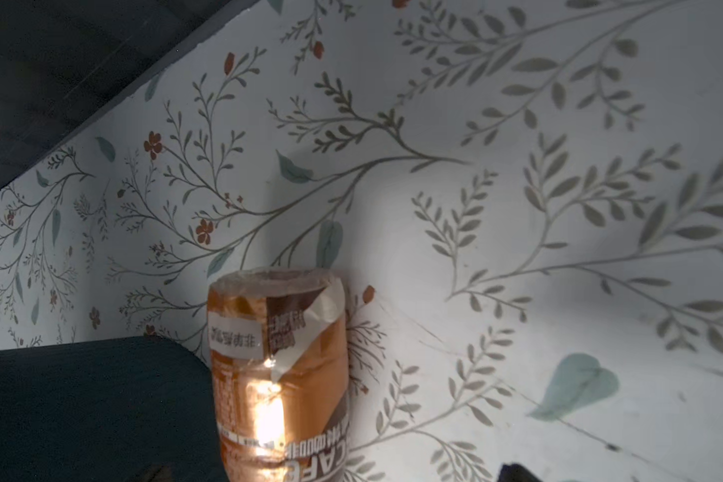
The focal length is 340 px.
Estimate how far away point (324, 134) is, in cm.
17.2
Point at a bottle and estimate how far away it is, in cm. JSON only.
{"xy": [283, 393], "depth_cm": 12.5}
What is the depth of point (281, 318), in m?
0.123
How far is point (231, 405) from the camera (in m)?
0.130
